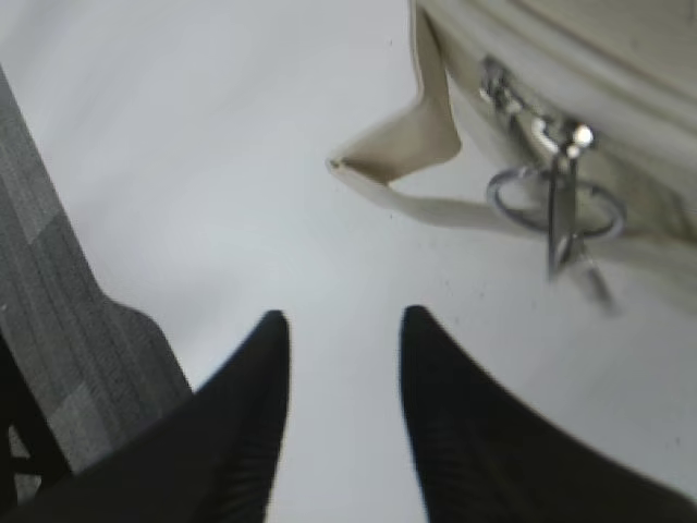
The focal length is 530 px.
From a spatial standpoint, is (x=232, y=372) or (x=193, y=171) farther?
(x=193, y=171)

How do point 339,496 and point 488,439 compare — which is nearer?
point 488,439

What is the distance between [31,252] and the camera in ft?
3.730

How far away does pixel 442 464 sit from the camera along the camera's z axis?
0.080 m

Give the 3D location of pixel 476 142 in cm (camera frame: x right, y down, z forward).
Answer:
(5.2, -4.1, 22.1)

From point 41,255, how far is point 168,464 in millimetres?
1224

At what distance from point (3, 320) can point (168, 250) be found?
3.514 feet

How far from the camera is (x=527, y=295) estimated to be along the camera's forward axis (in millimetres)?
198

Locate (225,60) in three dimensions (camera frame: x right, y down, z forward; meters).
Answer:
(-0.068, -0.098, 0.291)

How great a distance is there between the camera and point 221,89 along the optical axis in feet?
0.942

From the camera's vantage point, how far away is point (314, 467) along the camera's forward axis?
0.714 feet

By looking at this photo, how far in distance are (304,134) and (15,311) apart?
3.638 ft

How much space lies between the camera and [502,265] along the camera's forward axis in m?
0.205

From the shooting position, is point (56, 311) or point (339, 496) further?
point (56, 311)

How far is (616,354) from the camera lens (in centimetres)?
18.2

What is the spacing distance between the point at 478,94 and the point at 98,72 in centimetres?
23.9

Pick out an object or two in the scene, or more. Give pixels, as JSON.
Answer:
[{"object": "zipper", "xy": [555, 207]}]

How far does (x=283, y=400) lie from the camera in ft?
0.357
